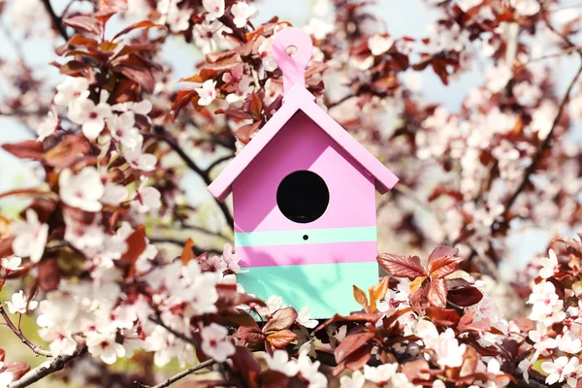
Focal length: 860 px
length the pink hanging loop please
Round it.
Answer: 4 cm
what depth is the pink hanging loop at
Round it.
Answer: 62 cm
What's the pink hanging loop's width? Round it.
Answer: 3 cm
